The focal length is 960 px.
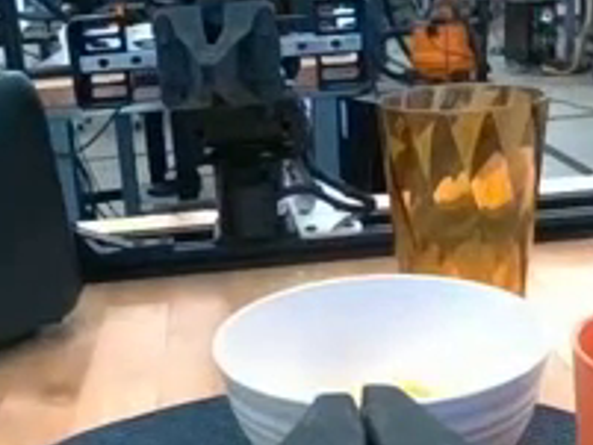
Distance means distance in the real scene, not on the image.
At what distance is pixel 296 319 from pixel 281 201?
311mm

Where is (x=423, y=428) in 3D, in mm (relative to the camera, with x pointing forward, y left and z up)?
(94, -12, -20)

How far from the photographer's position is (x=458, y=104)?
55.9cm

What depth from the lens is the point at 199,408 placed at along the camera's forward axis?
1.720 ft

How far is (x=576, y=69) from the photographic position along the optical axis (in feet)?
18.36

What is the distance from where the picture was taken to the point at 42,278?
25.15 inches

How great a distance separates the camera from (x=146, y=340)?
633mm

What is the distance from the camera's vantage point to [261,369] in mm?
466

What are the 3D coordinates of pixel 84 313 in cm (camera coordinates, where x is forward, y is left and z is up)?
(69.1, 15.6, -6.7)

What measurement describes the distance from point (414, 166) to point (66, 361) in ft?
0.83

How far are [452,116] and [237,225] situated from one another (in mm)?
272

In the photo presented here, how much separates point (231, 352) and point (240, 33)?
204 millimetres

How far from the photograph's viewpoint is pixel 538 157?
21.75 inches

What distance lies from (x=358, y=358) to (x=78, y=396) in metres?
0.17

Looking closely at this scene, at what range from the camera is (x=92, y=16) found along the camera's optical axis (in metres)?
0.60

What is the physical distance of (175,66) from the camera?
0.58m

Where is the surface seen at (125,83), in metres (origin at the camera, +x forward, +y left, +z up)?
(0.607, 0.109, 0.087)
